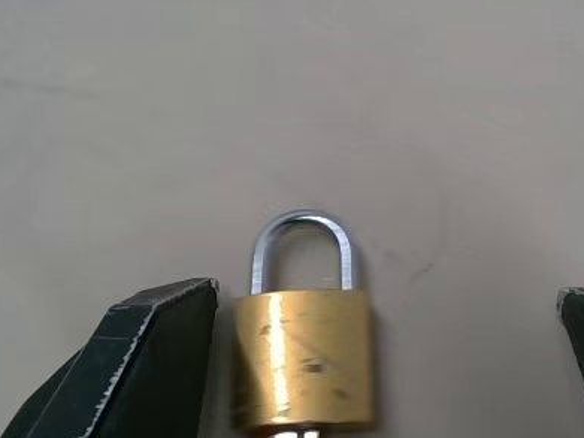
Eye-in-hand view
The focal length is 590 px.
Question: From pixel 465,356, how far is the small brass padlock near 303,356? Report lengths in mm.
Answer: 29

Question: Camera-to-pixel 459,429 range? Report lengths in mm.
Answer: 92

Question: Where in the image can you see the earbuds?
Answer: No earbuds in view.

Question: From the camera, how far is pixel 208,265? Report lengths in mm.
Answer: 109

